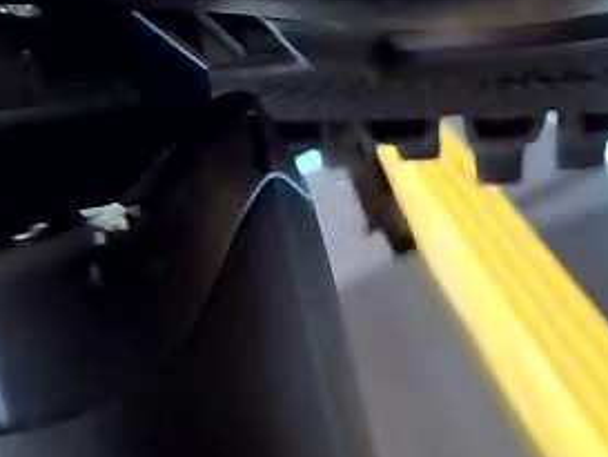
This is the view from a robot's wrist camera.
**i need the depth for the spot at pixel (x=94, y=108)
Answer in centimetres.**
Approx. 6.8 cm.

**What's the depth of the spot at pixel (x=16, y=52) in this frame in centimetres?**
Approx. 6.9 cm.

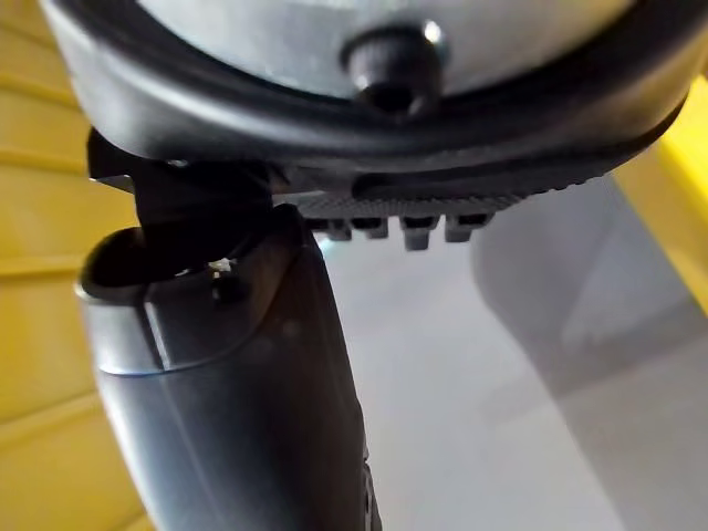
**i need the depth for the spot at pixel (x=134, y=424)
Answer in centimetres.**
Approx. 6.1 cm.

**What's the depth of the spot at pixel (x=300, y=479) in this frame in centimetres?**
Approx. 6.5 cm.

